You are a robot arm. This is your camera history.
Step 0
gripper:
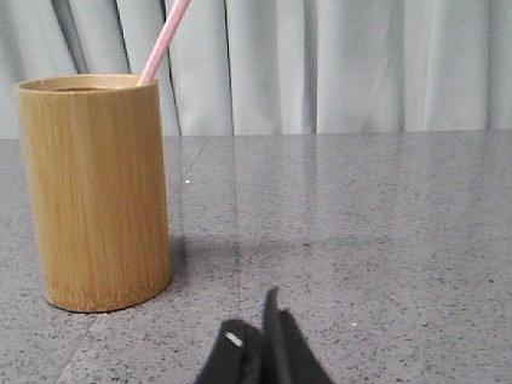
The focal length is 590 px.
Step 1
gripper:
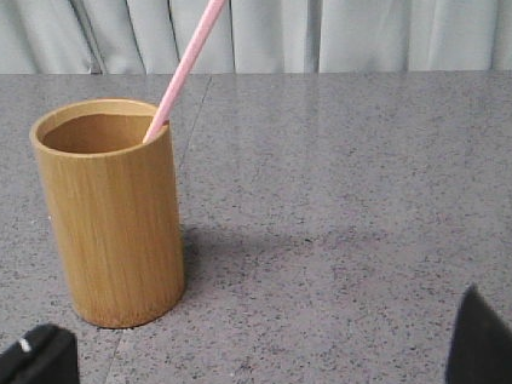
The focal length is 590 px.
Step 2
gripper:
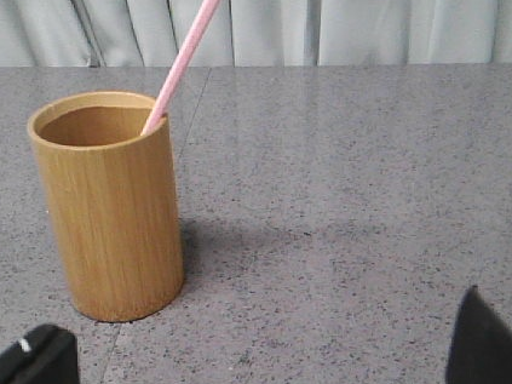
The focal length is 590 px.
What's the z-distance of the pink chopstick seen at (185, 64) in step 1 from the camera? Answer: 339 millimetres
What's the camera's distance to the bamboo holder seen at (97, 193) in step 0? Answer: 331 millimetres
